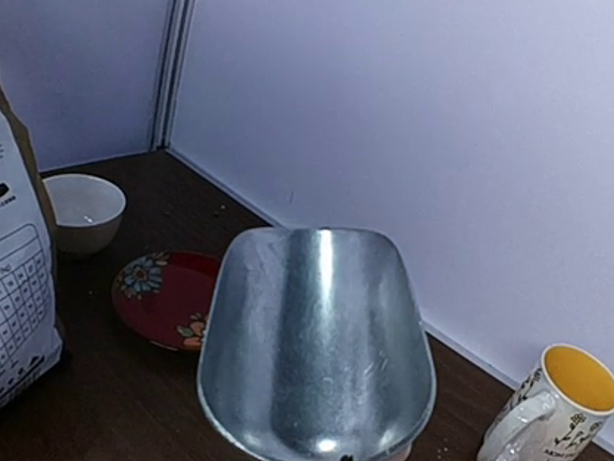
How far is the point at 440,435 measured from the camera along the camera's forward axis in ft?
1.470

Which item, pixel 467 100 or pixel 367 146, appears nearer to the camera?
pixel 467 100

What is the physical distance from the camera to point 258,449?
104 millimetres

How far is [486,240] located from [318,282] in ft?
1.471

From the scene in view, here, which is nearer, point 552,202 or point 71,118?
point 552,202

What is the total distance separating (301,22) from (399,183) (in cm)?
25.7

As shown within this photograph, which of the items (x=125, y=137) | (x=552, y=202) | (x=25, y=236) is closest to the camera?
(x=25, y=236)

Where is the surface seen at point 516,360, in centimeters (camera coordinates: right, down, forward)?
(25.2, 15.7, 55.4)

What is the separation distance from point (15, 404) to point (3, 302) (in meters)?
0.120

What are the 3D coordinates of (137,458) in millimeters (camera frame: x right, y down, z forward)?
(-132, 179, 349)

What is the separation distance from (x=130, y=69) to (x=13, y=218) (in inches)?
21.58

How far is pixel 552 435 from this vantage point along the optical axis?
0.361 metres

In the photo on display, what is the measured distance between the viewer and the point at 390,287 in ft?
0.481

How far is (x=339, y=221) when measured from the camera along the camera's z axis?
675mm

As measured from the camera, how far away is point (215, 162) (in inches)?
31.78

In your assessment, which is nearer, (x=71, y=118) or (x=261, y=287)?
(x=261, y=287)

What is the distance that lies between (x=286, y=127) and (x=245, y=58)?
13.0cm

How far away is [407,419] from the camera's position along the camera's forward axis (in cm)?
11.4

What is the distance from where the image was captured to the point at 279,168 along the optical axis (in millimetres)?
721

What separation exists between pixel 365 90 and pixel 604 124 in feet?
0.954

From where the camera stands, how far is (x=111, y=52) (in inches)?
28.47

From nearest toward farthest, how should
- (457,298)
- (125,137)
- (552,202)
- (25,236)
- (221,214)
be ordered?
(25,236) < (552,202) < (457,298) < (221,214) < (125,137)

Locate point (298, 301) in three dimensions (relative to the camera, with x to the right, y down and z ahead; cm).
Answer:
(-0.3, 2.0, 14.4)
